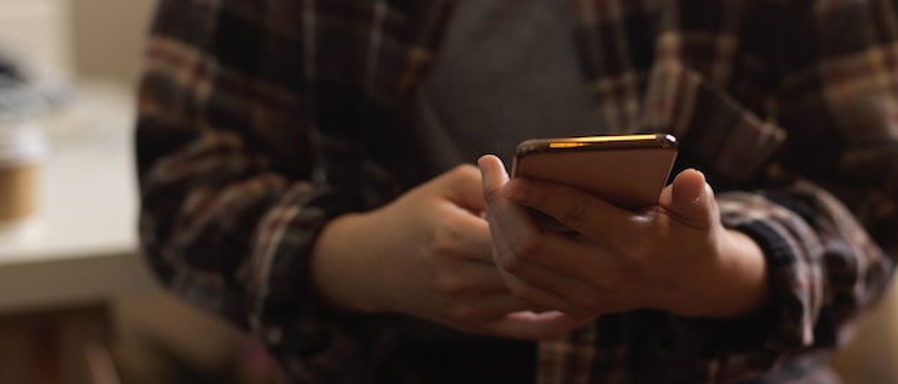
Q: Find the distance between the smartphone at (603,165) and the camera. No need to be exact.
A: Maybe 39 inches.
